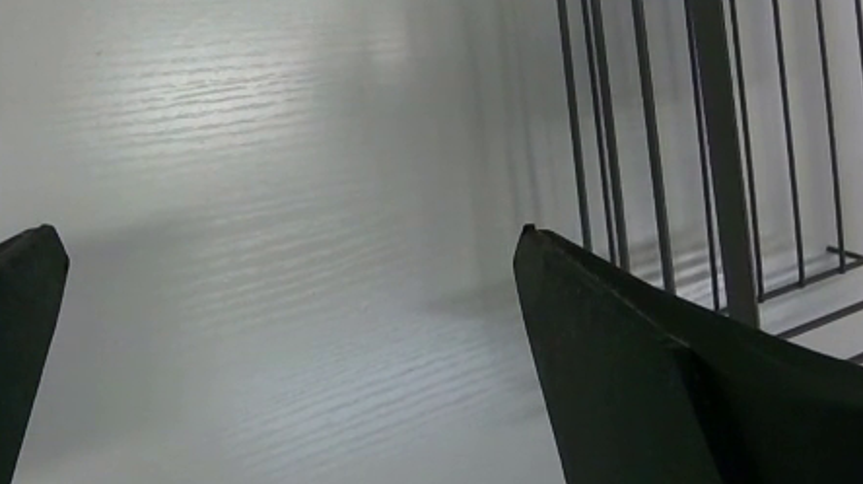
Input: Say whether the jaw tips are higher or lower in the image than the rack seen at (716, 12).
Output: lower
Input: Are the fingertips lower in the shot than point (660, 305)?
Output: no
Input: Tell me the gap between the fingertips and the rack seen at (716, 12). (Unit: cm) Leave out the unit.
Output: 15.6
